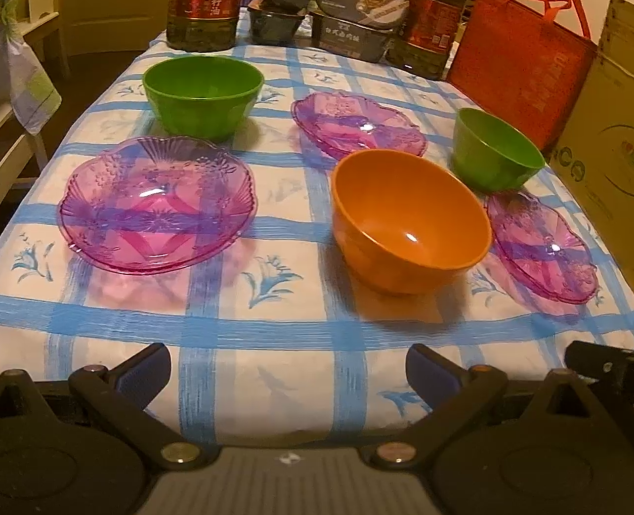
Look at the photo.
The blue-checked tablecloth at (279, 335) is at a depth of 279 mm.
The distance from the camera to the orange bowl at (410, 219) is 374 mm.
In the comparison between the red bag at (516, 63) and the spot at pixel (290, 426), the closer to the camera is the spot at pixel (290, 426).
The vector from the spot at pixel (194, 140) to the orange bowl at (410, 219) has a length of 241 mm.
